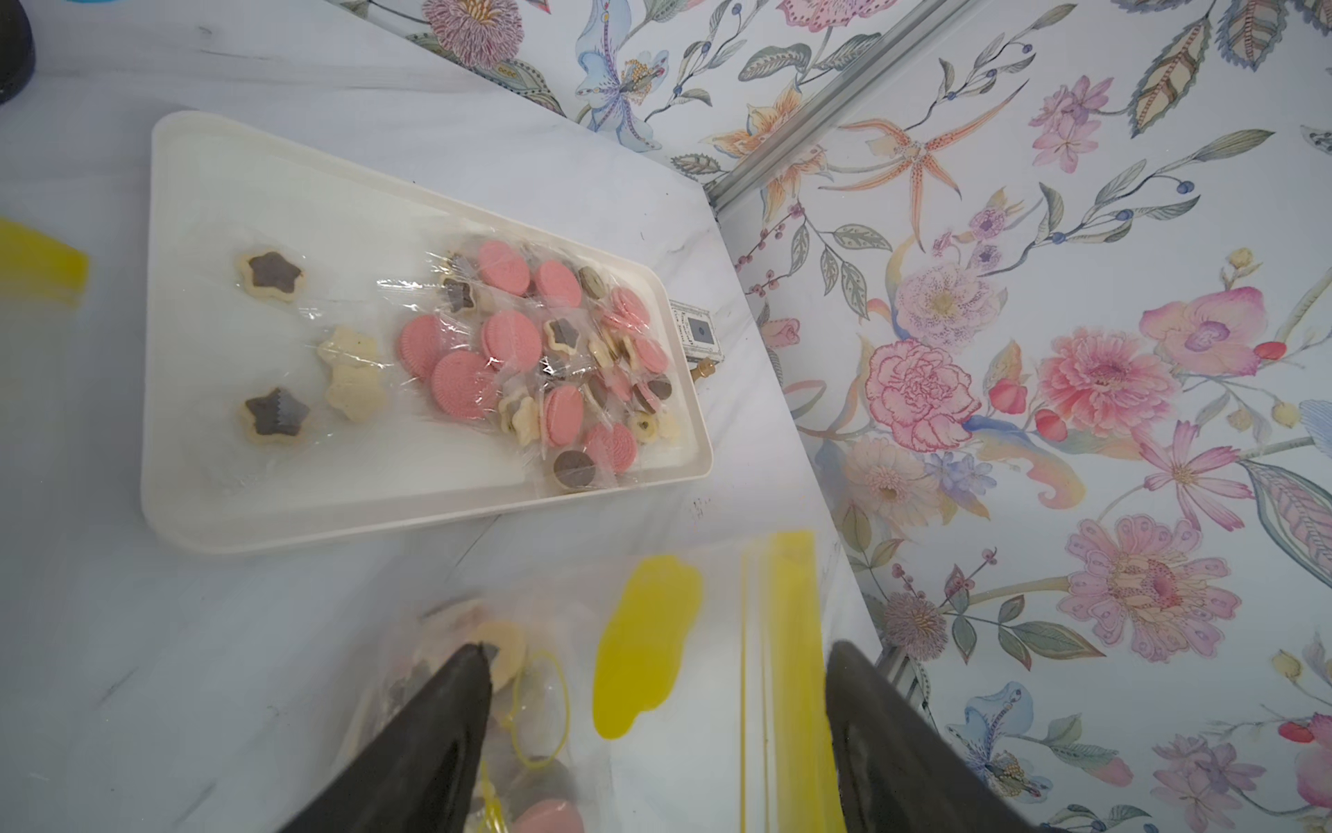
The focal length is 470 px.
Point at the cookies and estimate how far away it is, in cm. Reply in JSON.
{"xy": [505, 362], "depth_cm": 31.6}
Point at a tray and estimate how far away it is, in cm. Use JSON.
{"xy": [216, 519], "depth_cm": 21.1}
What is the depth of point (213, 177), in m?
0.256
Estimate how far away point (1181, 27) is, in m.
0.484
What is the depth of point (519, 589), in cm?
30.5
